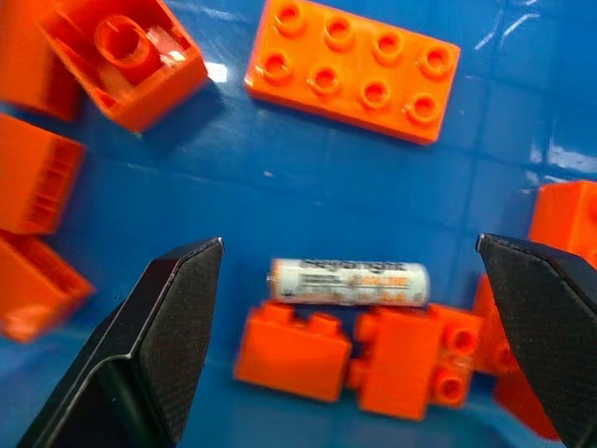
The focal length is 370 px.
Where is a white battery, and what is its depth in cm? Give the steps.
Pixel: (332, 282)
Edge pixels: (269, 280), (428, 285)
Size in pixels = √((428 − 269)² + (285 − 280)²) = 159 px
Actual size ≈ 4.9 cm
Depth = focal length × actual size / size in pixels = 370 × 4.9 / 159 = 11.4 cm
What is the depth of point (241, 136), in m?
0.12
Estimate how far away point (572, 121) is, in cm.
13.3
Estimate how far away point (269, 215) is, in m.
0.12
